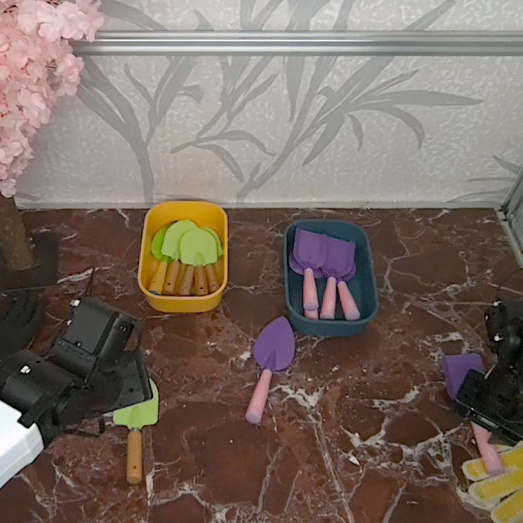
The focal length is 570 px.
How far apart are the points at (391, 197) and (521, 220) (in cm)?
29.0
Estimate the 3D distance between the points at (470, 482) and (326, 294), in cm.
38.3
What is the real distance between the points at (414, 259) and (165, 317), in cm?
51.6
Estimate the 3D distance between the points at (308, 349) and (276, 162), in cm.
41.1
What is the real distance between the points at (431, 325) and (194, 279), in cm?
44.9
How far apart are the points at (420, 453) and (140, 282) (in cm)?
55.0
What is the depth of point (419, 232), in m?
1.196
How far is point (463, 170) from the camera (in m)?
1.213
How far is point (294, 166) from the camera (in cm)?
120.5
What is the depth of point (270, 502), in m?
0.847
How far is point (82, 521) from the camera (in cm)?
82.8
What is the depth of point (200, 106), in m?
1.088
